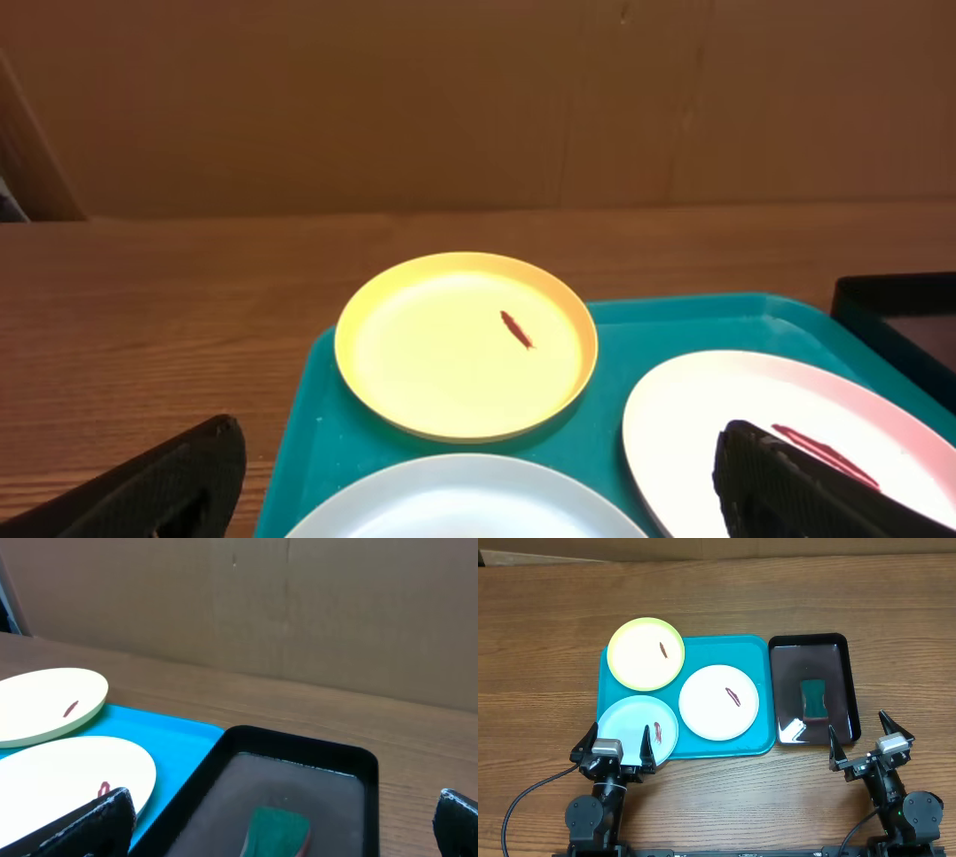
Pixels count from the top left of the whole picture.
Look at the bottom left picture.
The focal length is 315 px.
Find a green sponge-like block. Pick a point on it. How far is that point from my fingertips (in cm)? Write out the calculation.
Where the fingertips would meet: at (282, 805), depth: about 9.5 cm
Green sponge-like block: at (276, 835), depth: about 27.1 cm
Ahead = object depth - fingertip depth = 27.1 - 9.5 = 17.6 cm
Right of the fingertips: about -0.5 cm
Down from the fingertips: about 9.0 cm
Distance = sqrt(ahead^2 + right^2 + down^2) = sqrt(17.6^2 + (-0.5)^2 + 9.0^2) = 19.8 cm
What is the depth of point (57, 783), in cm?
33.5
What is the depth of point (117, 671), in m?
0.641
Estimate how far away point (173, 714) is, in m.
0.501
